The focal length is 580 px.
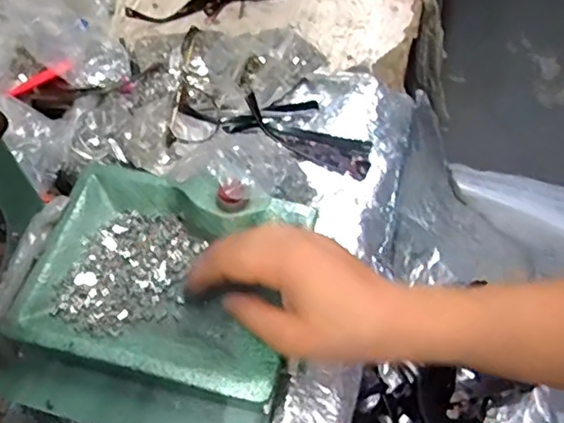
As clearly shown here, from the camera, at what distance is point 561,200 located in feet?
2.492

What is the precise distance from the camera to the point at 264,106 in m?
0.632

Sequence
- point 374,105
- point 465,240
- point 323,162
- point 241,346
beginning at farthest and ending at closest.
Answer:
point 465,240 > point 374,105 > point 323,162 > point 241,346

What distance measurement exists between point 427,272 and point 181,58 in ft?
1.181

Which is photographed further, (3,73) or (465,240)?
(465,240)

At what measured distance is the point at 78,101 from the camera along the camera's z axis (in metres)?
0.579

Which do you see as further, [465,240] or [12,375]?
[465,240]

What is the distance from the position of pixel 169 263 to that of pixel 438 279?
34.3 cm

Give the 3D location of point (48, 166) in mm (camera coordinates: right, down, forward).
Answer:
(-216, -42, 526)

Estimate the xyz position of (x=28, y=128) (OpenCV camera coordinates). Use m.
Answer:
(-0.238, -0.078, 0.532)

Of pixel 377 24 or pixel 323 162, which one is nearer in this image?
pixel 323 162

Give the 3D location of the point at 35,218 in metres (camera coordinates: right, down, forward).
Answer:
(-0.186, 0.005, 0.427)

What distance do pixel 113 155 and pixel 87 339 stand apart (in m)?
0.219

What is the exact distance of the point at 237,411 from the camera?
0.389 metres

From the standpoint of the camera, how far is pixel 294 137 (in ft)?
1.965

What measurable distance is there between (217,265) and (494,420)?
321mm

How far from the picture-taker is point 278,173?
51.0cm

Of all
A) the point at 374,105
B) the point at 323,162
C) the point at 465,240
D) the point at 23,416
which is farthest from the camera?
the point at 465,240

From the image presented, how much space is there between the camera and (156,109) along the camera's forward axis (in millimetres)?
591

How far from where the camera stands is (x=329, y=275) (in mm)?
351

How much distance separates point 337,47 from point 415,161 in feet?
0.570

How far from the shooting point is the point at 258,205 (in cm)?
44.6

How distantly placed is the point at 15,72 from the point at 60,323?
0.354 meters
